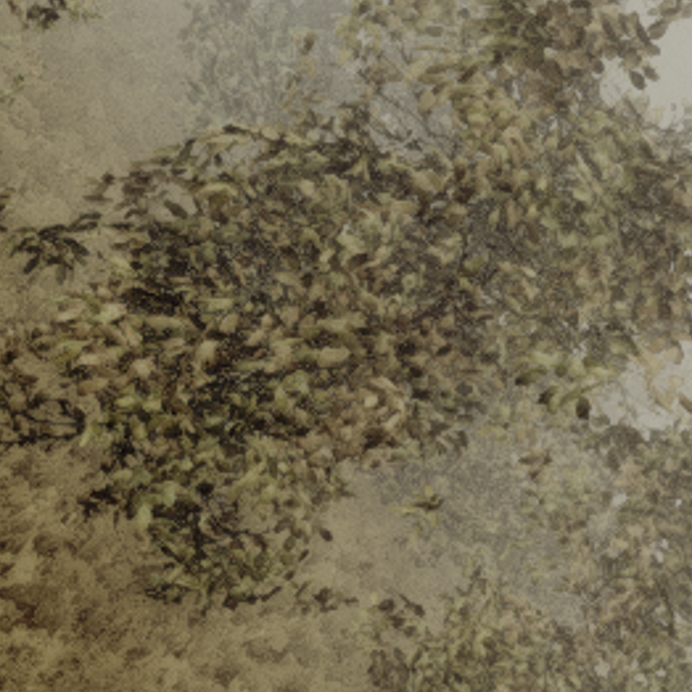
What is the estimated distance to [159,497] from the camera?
5690 millimetres

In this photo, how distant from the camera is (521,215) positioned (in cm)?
506

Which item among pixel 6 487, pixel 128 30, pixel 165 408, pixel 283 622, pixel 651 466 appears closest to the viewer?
pixel 165 408

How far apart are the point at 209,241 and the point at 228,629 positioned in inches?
167

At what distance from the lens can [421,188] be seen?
462cm

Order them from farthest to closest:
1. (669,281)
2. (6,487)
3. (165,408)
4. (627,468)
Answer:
(6,487), (627,468), (165,408), (669,281)

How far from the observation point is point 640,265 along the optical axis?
5.16m

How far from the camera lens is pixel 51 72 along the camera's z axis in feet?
48.8

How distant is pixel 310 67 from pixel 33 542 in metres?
4.55

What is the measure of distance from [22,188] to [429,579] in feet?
25.9

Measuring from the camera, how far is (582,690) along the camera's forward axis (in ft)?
25.3

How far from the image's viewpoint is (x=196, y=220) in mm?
6553

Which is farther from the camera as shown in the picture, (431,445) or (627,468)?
(431,445)

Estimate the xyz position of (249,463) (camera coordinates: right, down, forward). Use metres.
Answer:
(-0.59, 0.80, 5.94)

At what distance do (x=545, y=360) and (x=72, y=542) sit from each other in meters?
5.25

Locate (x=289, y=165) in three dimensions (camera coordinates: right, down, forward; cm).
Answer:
(-37, -139, 676)

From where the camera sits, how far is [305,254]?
6.32 metres

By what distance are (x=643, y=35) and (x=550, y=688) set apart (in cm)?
535

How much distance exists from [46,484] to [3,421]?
6.03ft

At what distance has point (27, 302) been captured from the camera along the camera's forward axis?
10102 millimetres

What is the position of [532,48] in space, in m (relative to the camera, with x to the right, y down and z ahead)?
(1.19, -1.85, 5.19)

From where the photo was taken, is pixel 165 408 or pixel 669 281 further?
pixel 165 408

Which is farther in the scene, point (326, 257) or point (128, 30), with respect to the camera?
point (128, 30)
